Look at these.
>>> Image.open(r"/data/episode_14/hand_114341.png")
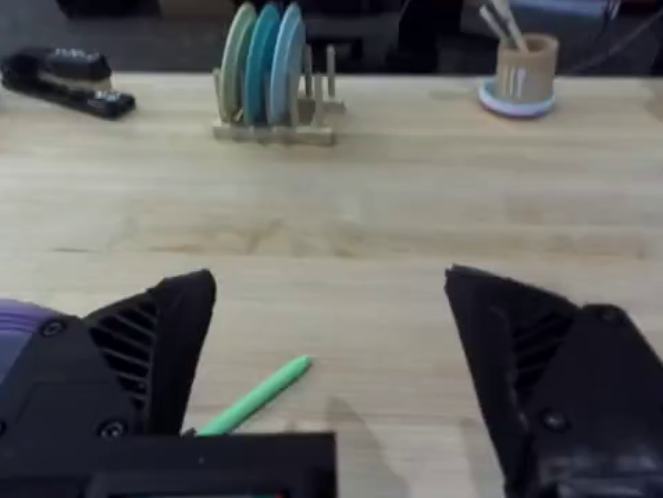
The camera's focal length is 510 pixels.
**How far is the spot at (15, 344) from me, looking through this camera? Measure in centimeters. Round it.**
25

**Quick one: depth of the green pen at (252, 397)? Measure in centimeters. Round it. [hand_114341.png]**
31

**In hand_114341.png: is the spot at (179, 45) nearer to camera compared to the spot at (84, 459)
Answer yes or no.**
no

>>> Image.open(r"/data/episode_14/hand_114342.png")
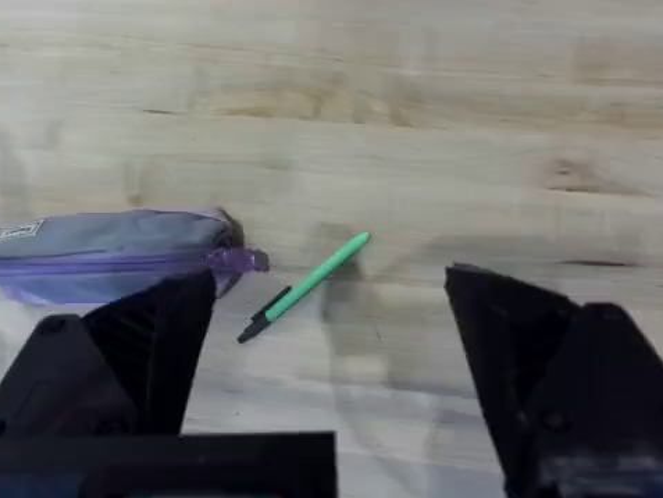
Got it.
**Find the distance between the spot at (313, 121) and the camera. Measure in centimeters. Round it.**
45

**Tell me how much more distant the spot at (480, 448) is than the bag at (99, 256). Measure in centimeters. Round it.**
6

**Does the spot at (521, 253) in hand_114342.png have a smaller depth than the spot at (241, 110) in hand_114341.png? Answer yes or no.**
yes

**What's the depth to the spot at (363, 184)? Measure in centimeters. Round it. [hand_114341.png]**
47

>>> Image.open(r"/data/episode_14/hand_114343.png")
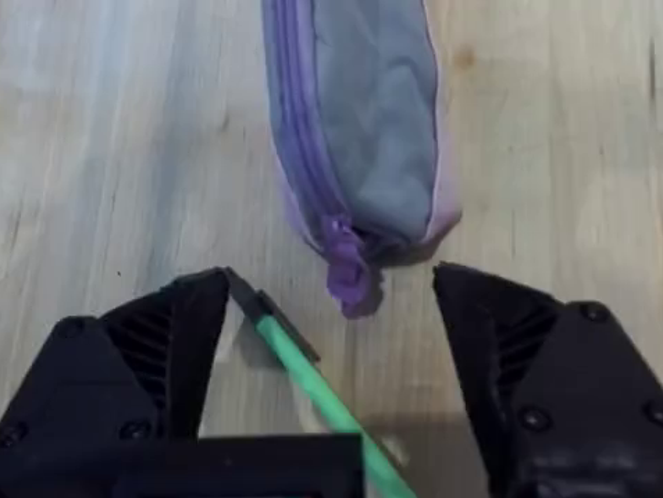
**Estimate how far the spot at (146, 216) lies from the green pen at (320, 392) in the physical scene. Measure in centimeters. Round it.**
14

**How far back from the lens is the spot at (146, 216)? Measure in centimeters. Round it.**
28

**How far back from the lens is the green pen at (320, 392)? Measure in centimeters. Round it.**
23

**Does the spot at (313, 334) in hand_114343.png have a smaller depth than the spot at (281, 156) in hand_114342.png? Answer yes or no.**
yes

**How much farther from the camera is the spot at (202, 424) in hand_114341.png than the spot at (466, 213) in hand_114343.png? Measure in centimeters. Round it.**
7

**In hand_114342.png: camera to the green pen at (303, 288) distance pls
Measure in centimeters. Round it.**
44

